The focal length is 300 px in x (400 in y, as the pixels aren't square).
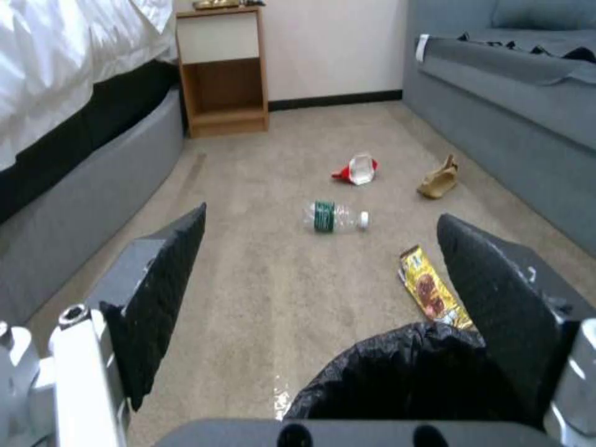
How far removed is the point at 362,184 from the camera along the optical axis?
3.498 feet

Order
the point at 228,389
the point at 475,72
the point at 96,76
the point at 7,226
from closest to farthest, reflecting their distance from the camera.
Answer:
the point at 228,389
the point at 7,226
the point at 96,76
the point at 475,72

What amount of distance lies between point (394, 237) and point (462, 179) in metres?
0.41

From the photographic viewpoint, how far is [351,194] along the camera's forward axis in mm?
1017

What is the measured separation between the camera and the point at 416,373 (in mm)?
217

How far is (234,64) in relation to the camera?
1.70 metres

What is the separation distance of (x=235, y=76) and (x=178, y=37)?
0.39m

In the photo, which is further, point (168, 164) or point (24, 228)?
point (168, 164)

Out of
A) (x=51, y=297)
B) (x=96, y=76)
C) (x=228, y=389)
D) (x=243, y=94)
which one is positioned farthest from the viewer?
(x=243, y=94)

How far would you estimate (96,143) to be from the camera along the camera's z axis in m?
0.86

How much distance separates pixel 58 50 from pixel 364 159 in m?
0.86

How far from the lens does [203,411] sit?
1.624ft

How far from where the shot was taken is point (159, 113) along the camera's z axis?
117.1cm

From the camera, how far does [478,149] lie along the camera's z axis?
1092 millimetres

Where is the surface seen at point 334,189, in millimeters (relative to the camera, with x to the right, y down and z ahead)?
(129, -91, 1055)

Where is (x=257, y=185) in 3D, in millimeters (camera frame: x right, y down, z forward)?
(-145, -106, 1104)

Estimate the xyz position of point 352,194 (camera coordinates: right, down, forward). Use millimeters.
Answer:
(185, -74, 1017)

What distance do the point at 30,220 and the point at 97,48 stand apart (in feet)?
1.25

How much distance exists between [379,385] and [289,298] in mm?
465

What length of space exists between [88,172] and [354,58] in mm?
1459

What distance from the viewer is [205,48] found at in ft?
4.59

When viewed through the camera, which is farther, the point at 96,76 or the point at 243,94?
the point at 243,94

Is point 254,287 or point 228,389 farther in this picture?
point 254,287
